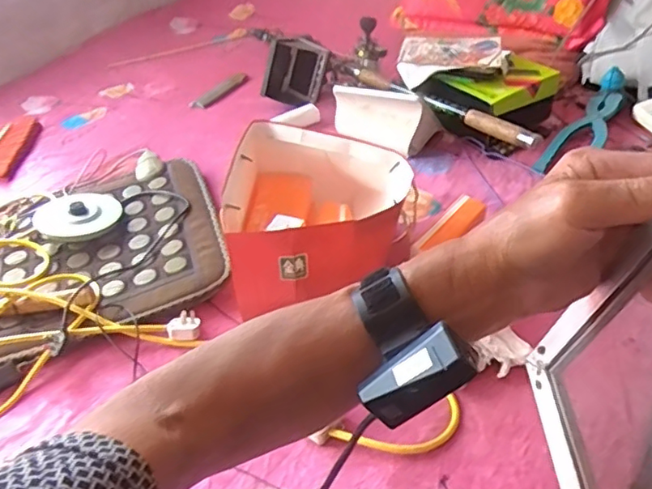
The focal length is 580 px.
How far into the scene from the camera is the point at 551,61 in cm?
137.6

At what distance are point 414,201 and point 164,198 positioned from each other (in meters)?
0.492

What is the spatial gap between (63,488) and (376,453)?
0.515 metres

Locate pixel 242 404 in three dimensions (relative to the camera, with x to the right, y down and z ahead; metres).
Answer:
(-0.052, 0.099, 0.358)

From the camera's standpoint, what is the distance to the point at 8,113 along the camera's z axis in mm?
1617

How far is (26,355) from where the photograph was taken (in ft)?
2.826

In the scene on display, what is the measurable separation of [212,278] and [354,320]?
1.989ft

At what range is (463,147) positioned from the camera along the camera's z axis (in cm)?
124.7

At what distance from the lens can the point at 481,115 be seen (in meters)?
1.138

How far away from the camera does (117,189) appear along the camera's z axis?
1.175m

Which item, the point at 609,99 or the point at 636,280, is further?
the point at 609,99

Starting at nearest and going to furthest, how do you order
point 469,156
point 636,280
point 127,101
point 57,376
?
1. point 636,280
2. point 57,376
3. point 469,156
4. point 127,101

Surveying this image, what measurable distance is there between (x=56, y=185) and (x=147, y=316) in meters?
0.553

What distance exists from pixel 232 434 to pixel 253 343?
0.058m

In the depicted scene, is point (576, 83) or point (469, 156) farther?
point (576, 83)

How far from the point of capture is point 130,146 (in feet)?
4.327

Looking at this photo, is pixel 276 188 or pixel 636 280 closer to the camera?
pixel 636 280

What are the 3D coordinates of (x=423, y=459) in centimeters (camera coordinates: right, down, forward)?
(12.0, 26.6, 71.7)

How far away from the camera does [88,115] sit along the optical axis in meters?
1.513

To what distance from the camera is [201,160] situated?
1.292 metres

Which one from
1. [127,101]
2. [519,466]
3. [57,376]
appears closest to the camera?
[519,466]

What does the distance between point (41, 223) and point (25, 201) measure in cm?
9.4

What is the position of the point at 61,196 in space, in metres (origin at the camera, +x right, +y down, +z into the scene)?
(-0.521, -0.095, 1.138)
